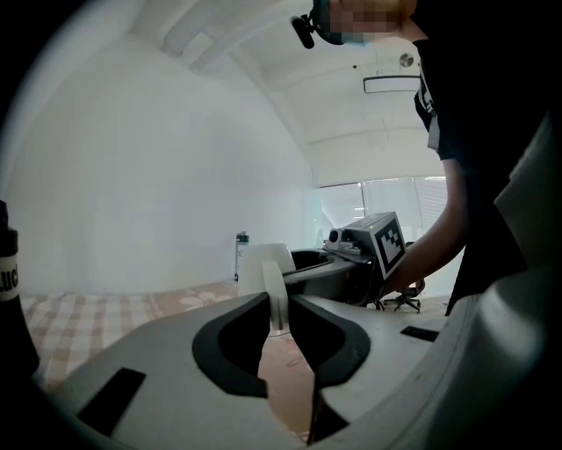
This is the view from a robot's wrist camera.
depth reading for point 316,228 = 2.3 meters
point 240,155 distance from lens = 0.8 meters
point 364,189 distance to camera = 2.4 meters
